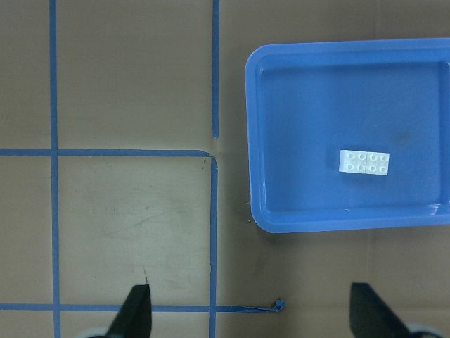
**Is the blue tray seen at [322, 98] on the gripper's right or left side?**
Right for the blue tray seen at [322, 98].

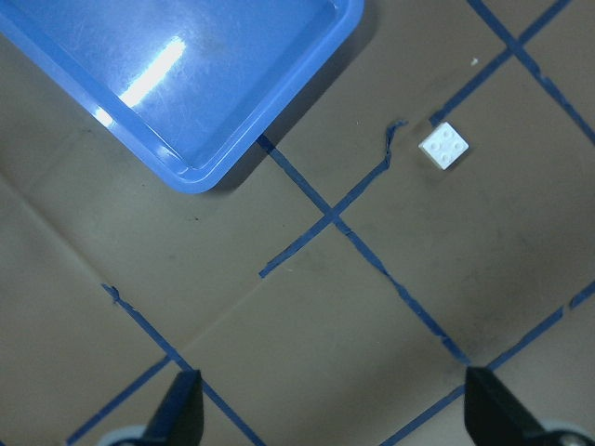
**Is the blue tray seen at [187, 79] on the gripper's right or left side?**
Left for the blue tray seen at [187, 79].

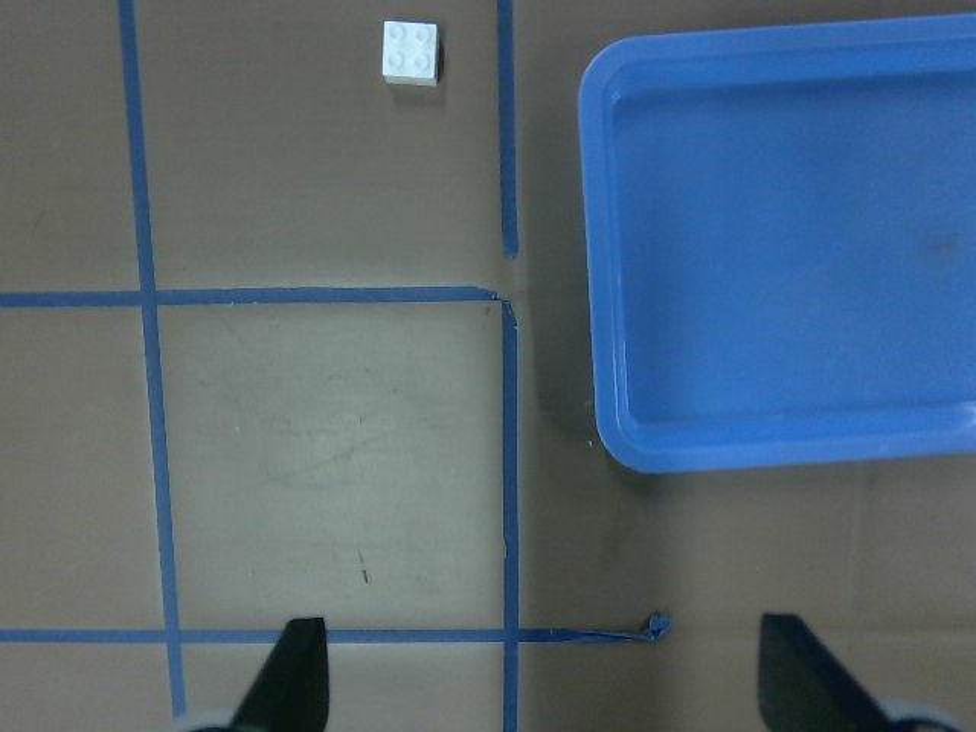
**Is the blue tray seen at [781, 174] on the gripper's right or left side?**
Right for the blue tray seen at [781, 174].

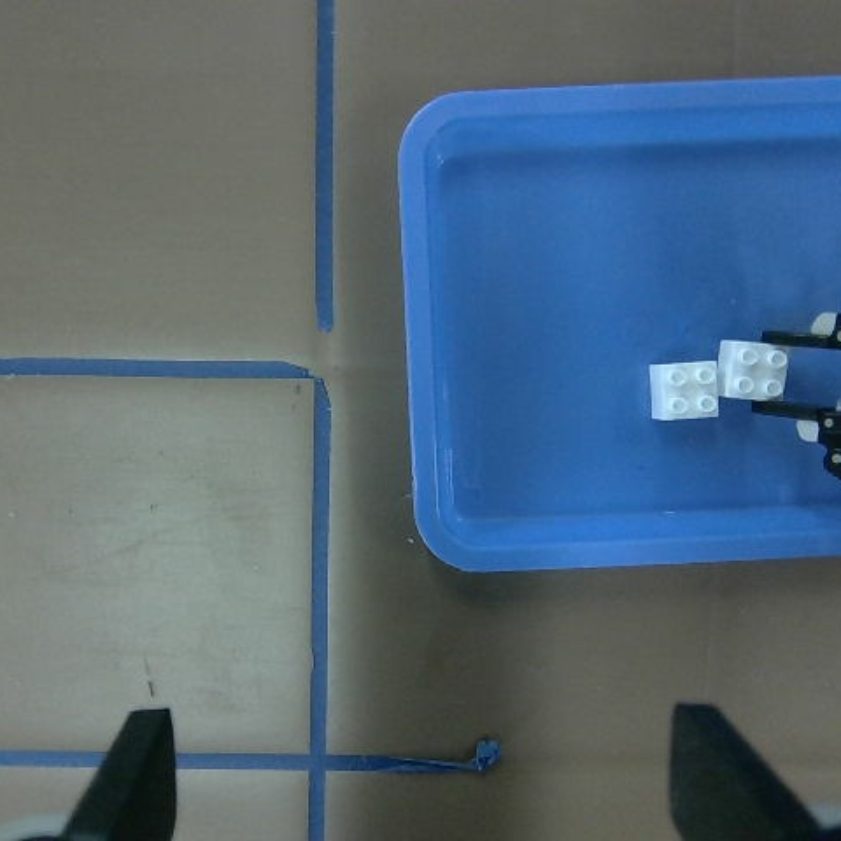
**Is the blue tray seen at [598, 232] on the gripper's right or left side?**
Right for the blue tray seen at [598, 232].

